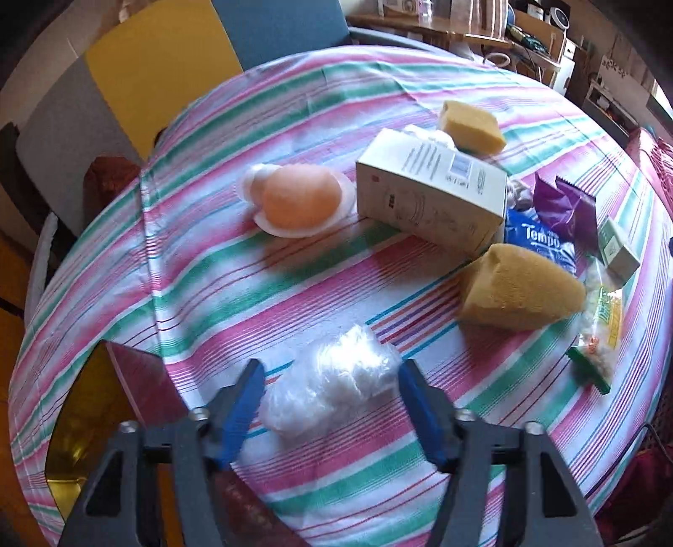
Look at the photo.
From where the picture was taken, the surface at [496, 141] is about 7.1 in away.
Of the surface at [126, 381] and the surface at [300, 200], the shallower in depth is the surface at [126, 381].
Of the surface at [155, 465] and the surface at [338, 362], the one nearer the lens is the surface at [155, 465].
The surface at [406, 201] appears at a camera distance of 6.1 in.
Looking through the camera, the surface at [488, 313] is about 4.6 in away.
